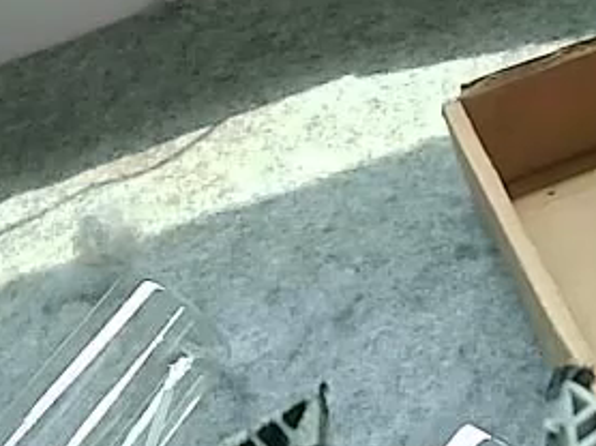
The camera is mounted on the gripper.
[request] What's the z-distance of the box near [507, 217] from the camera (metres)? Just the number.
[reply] 0.248
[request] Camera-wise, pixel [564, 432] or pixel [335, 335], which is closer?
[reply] pixel [564, 432]
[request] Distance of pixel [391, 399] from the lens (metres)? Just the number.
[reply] 0.274
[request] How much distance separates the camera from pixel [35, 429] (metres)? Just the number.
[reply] 0.309
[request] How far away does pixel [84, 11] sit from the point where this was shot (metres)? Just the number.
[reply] 0.469
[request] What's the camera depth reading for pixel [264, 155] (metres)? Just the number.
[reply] 0.369
